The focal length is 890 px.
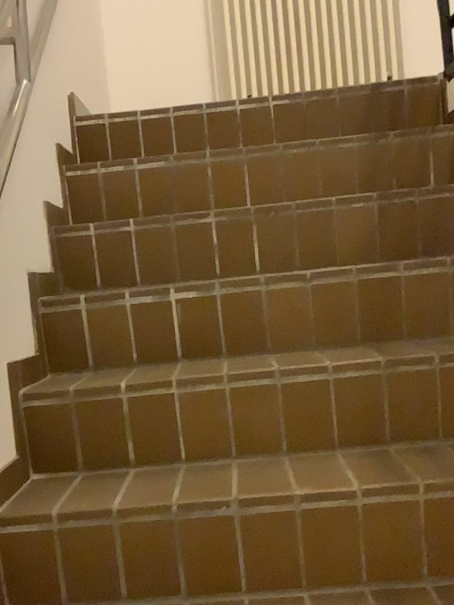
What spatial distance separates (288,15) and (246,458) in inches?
107

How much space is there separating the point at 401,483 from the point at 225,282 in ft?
2.56

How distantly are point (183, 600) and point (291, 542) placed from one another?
0.21 m

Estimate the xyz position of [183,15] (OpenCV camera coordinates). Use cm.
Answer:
(-20, -129, 409)

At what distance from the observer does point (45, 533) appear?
1.53 metres

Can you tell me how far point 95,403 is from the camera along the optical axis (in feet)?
5.96

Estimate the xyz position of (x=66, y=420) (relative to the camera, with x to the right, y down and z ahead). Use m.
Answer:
(-0.33, 0.24, 1.80)

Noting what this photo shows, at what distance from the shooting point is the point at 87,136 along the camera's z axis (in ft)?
9.54

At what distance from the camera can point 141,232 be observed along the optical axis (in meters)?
2.37

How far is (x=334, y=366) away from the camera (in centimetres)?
181

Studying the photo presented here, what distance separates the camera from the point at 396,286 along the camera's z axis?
6.78 ft

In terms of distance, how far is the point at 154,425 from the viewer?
1.81m

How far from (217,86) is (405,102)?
53.8 inches

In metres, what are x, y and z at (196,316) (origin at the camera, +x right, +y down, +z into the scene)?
(-0.07, 0.03, 2.09)

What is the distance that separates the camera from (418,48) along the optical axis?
3967mm

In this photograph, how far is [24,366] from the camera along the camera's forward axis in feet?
6.14
